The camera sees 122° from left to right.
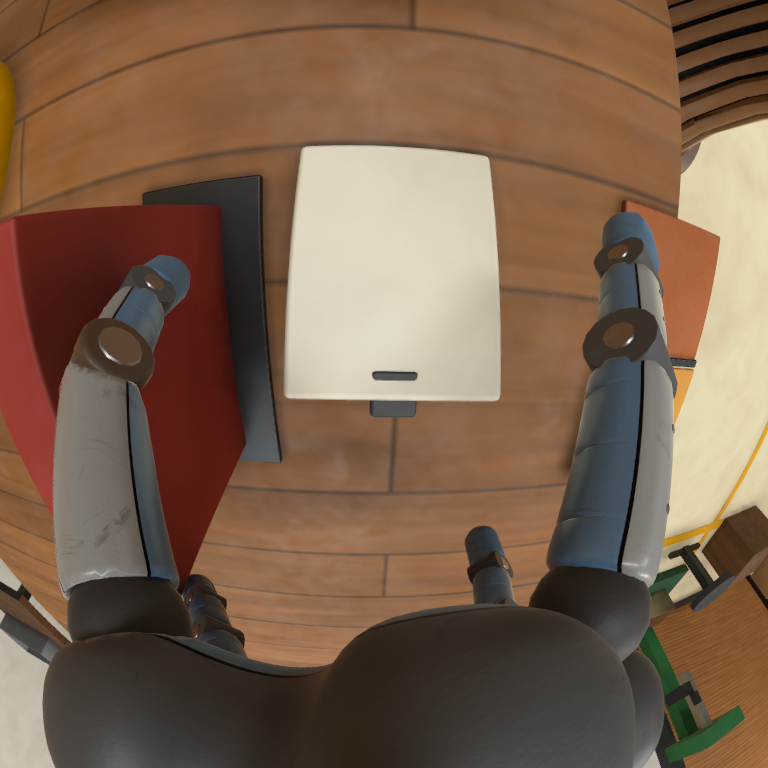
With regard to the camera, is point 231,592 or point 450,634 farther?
point 231,592

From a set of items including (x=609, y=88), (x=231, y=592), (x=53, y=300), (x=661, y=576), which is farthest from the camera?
(x=661, y=576)

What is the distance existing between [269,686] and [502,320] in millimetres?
273

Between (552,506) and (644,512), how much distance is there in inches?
14.60

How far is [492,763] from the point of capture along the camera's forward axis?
0.61 inches

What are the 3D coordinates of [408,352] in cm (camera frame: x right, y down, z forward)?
(1.4, -1.8, 20.6)

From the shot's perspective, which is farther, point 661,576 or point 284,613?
point 661,576

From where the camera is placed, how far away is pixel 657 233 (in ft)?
0.748

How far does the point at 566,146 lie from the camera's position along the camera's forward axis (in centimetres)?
20.8

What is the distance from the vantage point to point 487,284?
0.208m

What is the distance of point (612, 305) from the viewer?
3.21 inches

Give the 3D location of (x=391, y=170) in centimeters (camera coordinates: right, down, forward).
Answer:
(0.5, -13.8, 20.4)

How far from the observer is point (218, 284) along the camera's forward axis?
0.229 metres

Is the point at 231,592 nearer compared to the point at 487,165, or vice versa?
the point at 487,165

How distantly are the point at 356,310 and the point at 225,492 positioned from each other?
0.252m

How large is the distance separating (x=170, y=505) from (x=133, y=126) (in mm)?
282

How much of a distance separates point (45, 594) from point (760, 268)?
116.11 inches

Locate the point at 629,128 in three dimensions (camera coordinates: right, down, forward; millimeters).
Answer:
(204, -212, 196)

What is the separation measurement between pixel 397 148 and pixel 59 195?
29.9 centimetres

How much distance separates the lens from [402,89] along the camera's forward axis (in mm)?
191

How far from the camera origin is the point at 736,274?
1.007m

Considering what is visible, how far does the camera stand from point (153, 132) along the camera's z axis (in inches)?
7.43

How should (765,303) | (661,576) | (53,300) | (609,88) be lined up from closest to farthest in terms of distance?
(53,300), (609,88), (765,303), (661,576)
